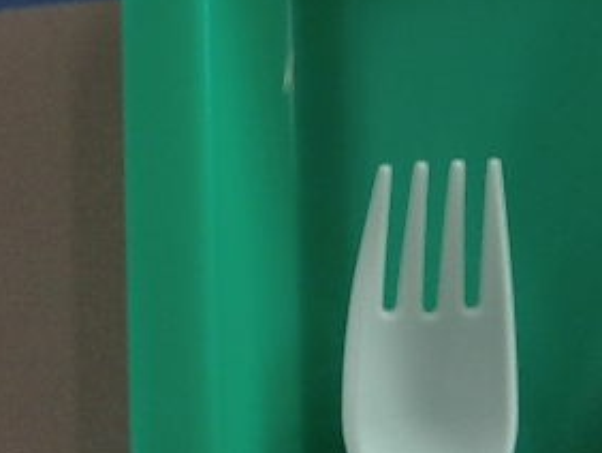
Question: How far away does the point at (x=327, y=362) sit from the point where this was shot (meters)? A rough figure will do.
Answer: Maybe 0.19 metres.

Question: Could you estimate how far the point at (x=195, y=157) is from the camera (meters)? A rough figure will do.
Answer: Around 0.16 metres.

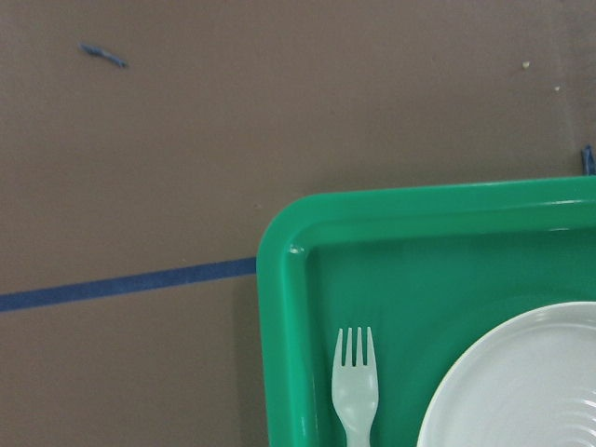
Question: How far away does the point at (x=203, y=269) sit from the point where this was shot (meters)? A rough figure will do.
Answer: Maybe 0.25 metres.

Question: Could you estimate how far the point at (x=341, y=318) is from the camera (meters)? A rough figure will do.
Answer: Around 0.25 metres.

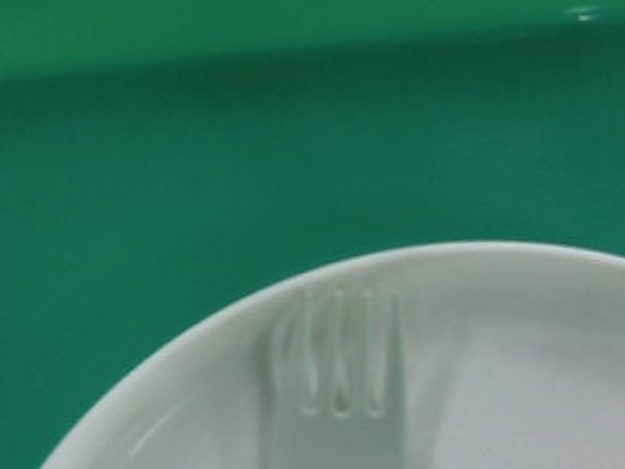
Question: How far away does the point at (x=556, y=213) sit from the point where this was shot (meters)? A rough figure will do.
Answer: Maybe 0.16 metres.

Question: Could you estimate how far the point at (x=173, y=80) is from the camera (meters)? A rough figure will do.
Answer: Around 0.16 metres.

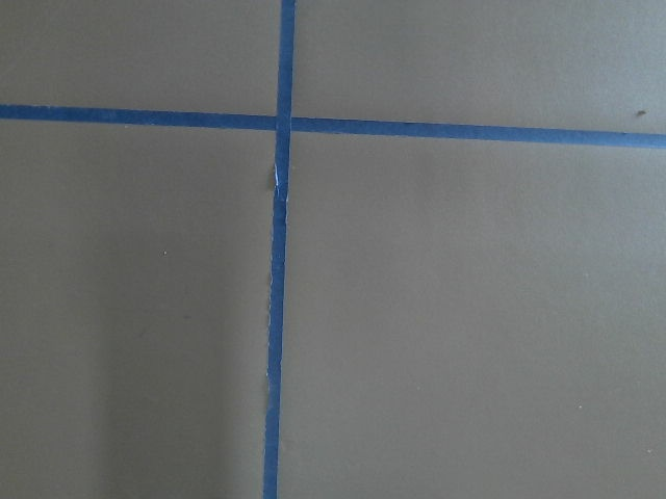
Question: How far away does the point at (x=103, y=247) sit from the point where this was shot (meters)? A rough figure will do.
Answer: Maybe 0.33 metres.

Question: Could you estimate how far the point at (x=459, y=294) is from the camera (meters)? A rough figure will do.
Answer: Around 0.33 metres.

